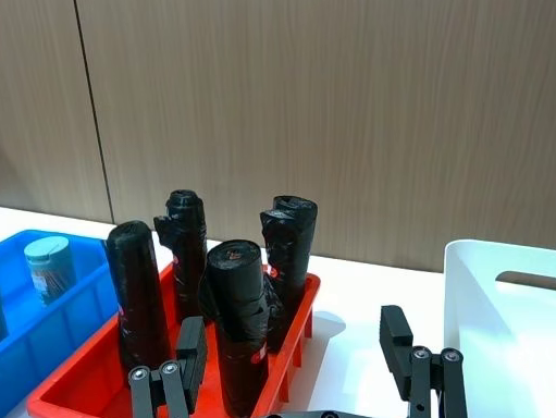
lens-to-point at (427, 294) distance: 56.4 centimeters
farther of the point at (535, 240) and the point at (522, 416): the point at (535, 240)
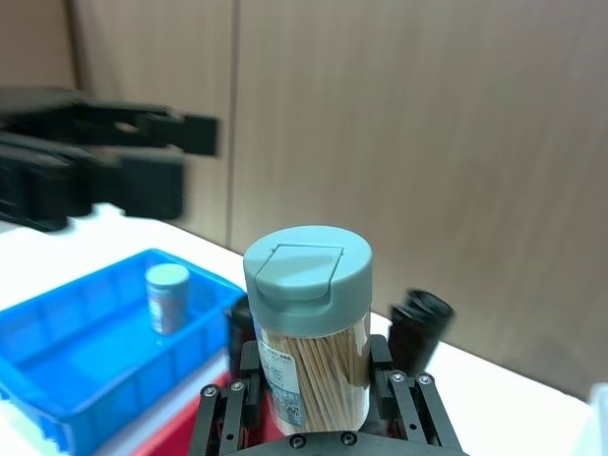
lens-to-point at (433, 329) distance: 33.8 centimeters
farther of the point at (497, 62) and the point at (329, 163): the point at (329, 163)
